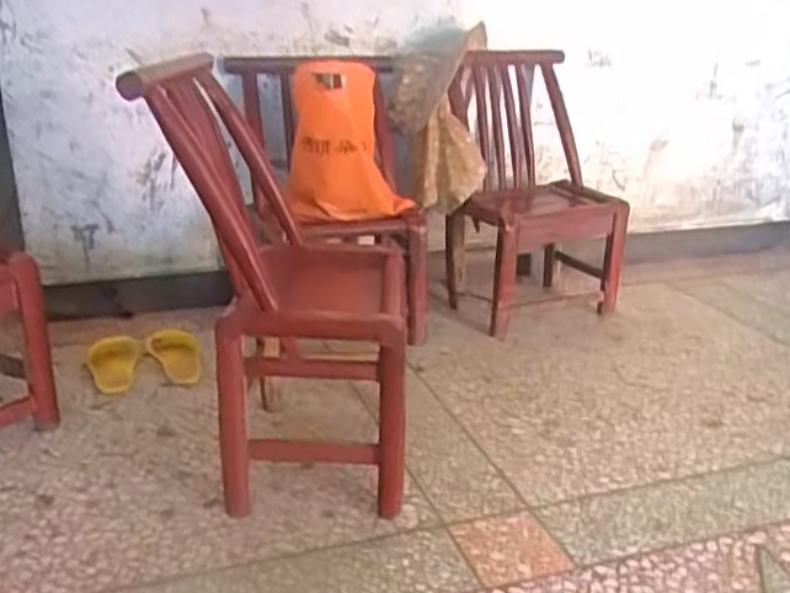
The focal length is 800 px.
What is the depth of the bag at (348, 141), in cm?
174.4
